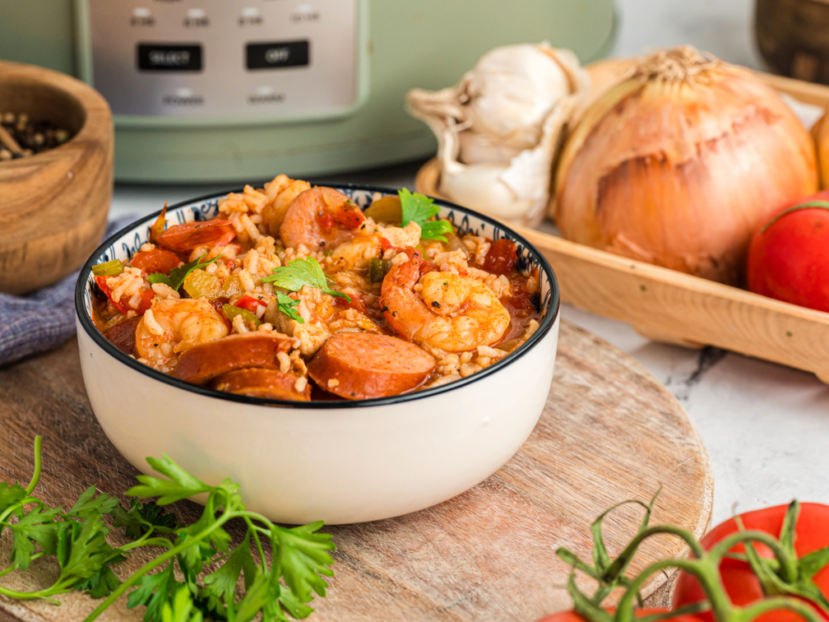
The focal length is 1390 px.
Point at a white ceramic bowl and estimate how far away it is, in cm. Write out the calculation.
Pixel: (324, 434)
Opposite edges: (90, 398), (537, 418)
Size in pixels = √((537 − 90)² + (418 − 398)²) = 447 px
Actual size ≈ 13.1 cm
Depth = focal length × actual size / size in pixels = 1390 × 13.1 / 447 = 40.7 cm
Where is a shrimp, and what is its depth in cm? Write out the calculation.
Pixel: (442, 308)
Opposite edges: (381, 287), (507, 331)
Size in pixels = √((507 − 381)² + (331 − 287)²) = 133 px
Actual size ≈ 4.2 cm
Depth = focal length × actual size / size in pixels = 1390 × 4.2 / 133 = 43.9 cm
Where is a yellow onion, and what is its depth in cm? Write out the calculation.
Pixel: (683, 164)
Opposite edges: (554, 201), (805, 132)
Size in pixels = √((805 − 554)² + (201 − 132)²) = 260 px
Actual size ≈ 10.3 cm
Depth = focal length × actual size / size in pixels = 1390 × 10.3 / 260 = 55.1 cm
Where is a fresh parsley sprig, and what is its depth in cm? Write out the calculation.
Pixel: (297, 281)
Opposite edges: (261, 281), (326, 280)
Size in pixels = √((326 − 261)² + (281 − 280)²) = 65 px
Actual size ≈ 2.1 cm
Depth = focal length × actual size / size in pixels = 1390 × 2.1 / 65 = 44.9 cm
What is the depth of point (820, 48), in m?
0.722
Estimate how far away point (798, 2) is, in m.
0.718
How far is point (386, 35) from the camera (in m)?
0.616
